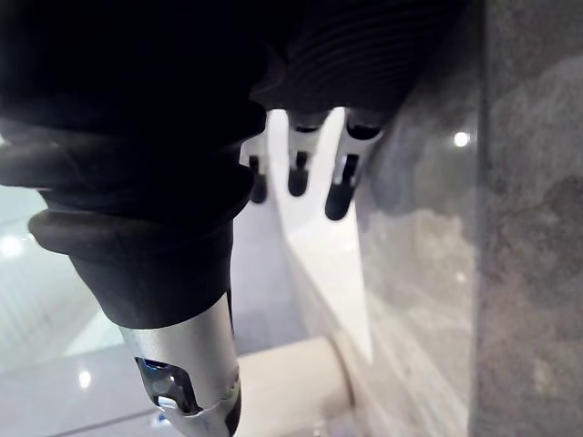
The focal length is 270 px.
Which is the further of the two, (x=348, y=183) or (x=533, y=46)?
(x=348, y=183)

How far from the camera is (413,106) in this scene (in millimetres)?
97

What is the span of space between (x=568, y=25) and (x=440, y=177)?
4.9cm

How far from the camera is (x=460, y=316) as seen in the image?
0.104 meters

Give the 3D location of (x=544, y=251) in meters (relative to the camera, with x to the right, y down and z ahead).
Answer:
(0.084, 0.008, 0.088)

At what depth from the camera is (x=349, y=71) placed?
71 mm

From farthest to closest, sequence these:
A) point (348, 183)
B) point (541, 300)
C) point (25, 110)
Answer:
point (348, 183) > point (541, 300) > point (25, 110)

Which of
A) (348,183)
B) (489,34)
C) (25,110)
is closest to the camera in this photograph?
(25,110)

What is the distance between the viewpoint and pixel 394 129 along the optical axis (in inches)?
4.38

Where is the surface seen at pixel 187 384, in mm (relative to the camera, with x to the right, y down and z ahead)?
(-26, 41, 71)

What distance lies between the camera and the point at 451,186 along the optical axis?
9.2cm

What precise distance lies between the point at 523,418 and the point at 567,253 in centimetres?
7.5

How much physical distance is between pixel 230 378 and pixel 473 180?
3.70 inches

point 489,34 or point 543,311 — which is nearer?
point 489,34

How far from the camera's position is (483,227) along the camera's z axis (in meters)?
0.085

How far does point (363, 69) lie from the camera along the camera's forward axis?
0.071 meters

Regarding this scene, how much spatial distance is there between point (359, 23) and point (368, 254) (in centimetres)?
13.6

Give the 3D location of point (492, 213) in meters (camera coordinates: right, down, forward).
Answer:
(0.062, -0.005, 0.082)

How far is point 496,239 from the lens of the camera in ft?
0.278

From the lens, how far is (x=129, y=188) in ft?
0.149

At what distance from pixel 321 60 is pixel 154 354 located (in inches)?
3.18

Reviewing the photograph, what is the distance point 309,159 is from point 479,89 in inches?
3.13

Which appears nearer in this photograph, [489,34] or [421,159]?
[489,34]
